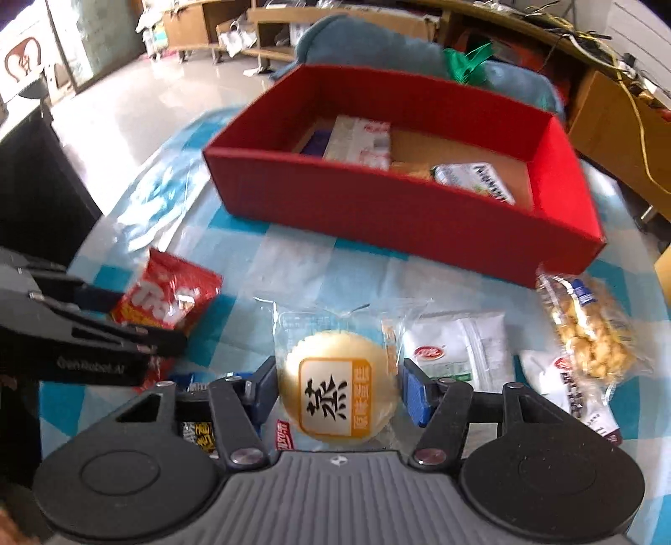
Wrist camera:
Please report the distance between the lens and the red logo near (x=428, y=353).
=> Maybe 174 mm.
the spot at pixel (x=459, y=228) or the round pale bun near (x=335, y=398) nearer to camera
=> The round pale bun near (x=335, y=398), by the look of it.
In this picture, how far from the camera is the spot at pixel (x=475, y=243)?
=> Somewhere near 190 mm.
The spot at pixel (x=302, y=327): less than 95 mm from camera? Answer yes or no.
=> No
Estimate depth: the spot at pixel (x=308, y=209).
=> 216 mm, roughly.
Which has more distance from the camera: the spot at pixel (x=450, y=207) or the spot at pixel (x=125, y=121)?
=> The spot at pixel (x=125, y=121).
